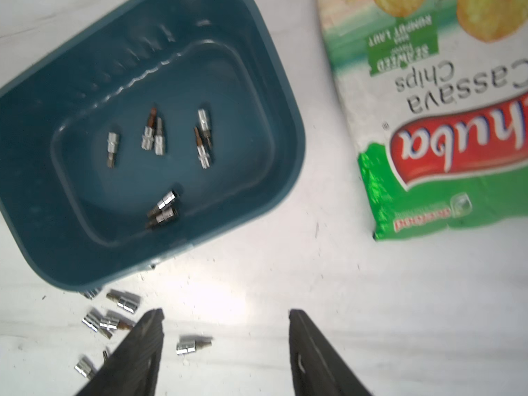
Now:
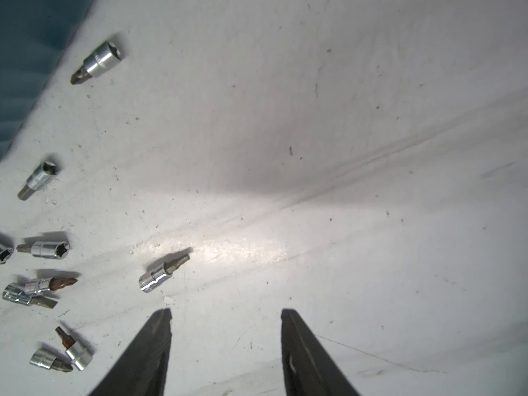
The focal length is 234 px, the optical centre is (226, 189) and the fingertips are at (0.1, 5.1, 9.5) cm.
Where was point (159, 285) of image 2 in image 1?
[187, 354]
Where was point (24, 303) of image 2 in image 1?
[93, 329]
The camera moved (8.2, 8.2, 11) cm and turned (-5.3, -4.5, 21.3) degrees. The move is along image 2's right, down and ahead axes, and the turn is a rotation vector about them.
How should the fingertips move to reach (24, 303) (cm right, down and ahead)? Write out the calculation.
Same point in image 1: (93, 329)
Lens distortion: small
Corrected for the turn = (93, 329) rotated by (5.3, 4.5, -21.3) degrees = (173, 329)
Parallax in x = 173 - 24 = 149 px
Pixels from centre = 173 - 226 = -53 px
Depth = (focal length · move right - pixels from centre · move ahead) / parallax = (234 · 8.2 - (-53) · 11) / 149 = (1918.8 - (-583)) / 149 = 2501.8 / 149 = 16.8 cm
Right of the camera ≈ -14.6 cm
Down from the camera ≈ 7.7 cm
From the fingertips = (right, down, depth) - fingertips = (-14.6, 7.7, 16.8) - (0.1, 5.1, 9.5) = (-14.7, 2.6, 7.3) cm
If I closed now, would that point be between the fingertips? no
